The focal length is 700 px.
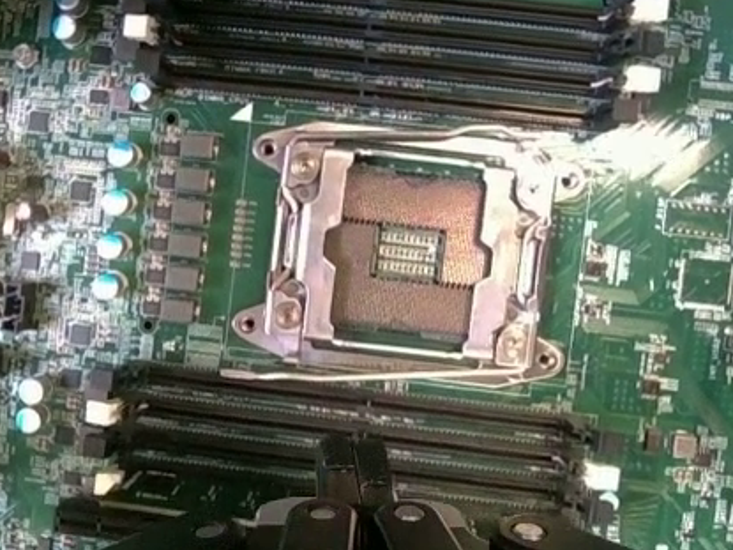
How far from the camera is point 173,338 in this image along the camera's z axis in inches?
8.57

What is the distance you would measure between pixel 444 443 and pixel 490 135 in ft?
0.31

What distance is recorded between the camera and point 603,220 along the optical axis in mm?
220

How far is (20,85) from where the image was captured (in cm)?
21.3

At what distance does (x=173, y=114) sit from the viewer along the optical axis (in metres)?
0.21

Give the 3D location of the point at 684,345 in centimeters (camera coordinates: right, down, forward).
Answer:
(9.7, 2.2, 22.2)

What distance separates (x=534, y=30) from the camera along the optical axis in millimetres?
216

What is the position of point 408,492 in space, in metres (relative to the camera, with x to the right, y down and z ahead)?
(0.013, 0.067, 0.219)

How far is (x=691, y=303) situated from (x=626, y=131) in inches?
2.21

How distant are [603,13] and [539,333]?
0.10 metres

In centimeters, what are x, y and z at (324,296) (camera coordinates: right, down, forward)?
(-1.3, 0.6, 21.0)

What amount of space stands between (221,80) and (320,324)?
0.269 feet

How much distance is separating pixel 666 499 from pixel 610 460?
2.9cm

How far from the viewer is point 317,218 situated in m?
0.21

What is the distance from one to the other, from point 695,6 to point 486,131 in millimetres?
75

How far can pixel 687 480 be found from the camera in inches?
8.79

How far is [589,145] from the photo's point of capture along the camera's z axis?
0.22 metres

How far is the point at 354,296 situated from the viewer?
0.22 meters
